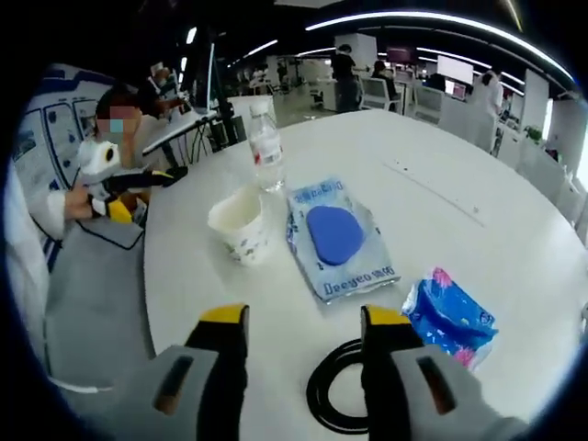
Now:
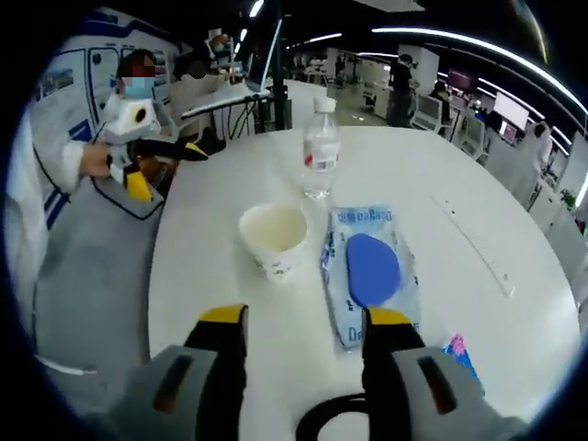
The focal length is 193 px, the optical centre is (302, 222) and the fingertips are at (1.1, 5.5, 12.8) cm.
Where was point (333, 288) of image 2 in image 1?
[301, 256]
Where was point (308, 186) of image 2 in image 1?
[264, 183]
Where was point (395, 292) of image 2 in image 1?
[360, 247]
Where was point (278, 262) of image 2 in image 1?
[245, 240]
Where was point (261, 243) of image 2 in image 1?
[227, 227]
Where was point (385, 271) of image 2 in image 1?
[346, 231]
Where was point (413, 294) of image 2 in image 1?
[378, 243]
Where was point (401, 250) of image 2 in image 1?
[358, 210]
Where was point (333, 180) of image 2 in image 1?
[284, 171]
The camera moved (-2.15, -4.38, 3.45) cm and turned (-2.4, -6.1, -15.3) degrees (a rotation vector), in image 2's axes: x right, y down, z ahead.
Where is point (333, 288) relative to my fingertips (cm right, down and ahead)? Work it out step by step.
Same point in image 1: (301, 256)
Lens distortion: too large to triangulate
Depth by eye ≈ 22.1 cm
Right of the camera ≈ 3.7 cm
Down from the camera ≈ 7.9 cm
From the fingertips = (right, down, depth) - fingertips = (3.7, 7.9, 22.1) - (1.1, 5.5, 12.8) = (2.6, 2.4, 9.3) cm
Between the fingers? no
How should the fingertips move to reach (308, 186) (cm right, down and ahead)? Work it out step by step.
Same point in image 1: (264, 183)
Lens distortion: too large to triangulate
Depth by eye ≈ 33.9 cm
Right of the camera = (x - centre x) · depth / focal length = (308 - 302) · 33.9 / 193 = 1.1 cm
Down from the camera = (y - centre y) · depth / focal length = (186 - 222) · 33.9 / 193 = -6.3 cm
From the fingertips = (right, down, depth) - fingertips = (1.1, -6.3, 33.9) - (1.1, 5.5, 12.8) = (0.0, -11.8, 21.1) cm
Between the fingers? no
